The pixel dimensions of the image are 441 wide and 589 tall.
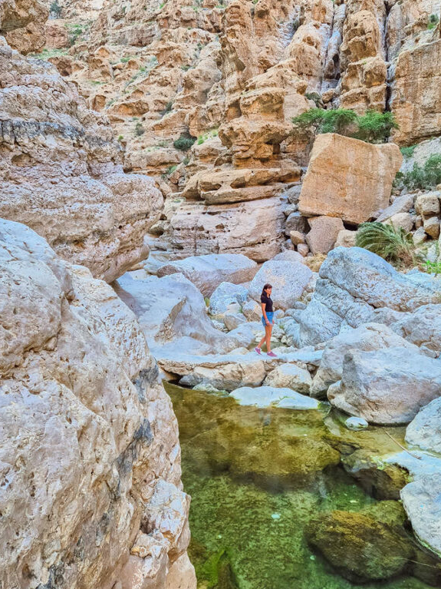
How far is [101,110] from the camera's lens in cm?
2416

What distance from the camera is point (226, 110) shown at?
1510 centimetres

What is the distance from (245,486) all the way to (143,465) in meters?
1.73

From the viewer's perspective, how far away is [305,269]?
869cm

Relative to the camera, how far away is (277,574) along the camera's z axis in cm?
240

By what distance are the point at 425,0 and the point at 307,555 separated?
21995 mm

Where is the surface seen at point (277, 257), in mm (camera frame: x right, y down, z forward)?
(1519, -997, 10765)

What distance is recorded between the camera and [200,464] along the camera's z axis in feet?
11.8

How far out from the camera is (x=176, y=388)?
5.33 meters

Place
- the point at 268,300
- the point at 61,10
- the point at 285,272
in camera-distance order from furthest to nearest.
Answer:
the point at 61,10
the point at 285,272
the point at 268,300

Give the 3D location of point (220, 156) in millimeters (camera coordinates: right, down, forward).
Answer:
(12, -4992, 14424)

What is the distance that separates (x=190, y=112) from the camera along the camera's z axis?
19987 mm

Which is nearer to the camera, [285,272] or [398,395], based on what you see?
[398,395]

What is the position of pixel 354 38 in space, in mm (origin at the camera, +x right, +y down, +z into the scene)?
(5849, -11143, 16607)

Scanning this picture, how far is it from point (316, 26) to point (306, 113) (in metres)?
9.60

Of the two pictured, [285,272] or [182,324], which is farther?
[285,272]

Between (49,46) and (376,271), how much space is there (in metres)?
39.8

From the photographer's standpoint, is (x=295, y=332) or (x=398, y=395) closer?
(x=398, y=395)

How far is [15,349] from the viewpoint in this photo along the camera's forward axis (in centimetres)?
122

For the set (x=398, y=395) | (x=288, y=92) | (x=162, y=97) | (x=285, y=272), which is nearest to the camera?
(x=398, y=395)

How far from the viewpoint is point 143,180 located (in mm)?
5673

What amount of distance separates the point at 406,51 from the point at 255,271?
38.0 feet

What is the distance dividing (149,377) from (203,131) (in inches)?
743
